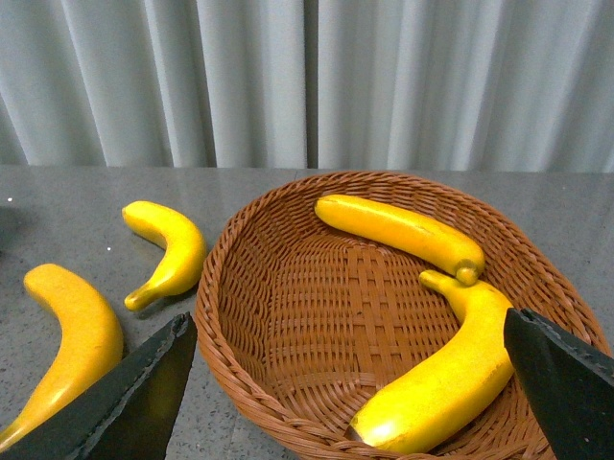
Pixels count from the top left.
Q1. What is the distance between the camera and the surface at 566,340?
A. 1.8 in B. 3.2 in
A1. B

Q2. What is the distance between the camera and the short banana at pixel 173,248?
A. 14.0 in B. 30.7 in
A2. A

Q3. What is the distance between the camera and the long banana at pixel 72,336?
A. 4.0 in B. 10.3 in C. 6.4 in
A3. B

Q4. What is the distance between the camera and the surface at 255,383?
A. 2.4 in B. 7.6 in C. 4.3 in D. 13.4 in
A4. B

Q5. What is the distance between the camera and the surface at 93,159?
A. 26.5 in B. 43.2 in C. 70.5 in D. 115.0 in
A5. A

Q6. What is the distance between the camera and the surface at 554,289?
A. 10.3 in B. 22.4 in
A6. A

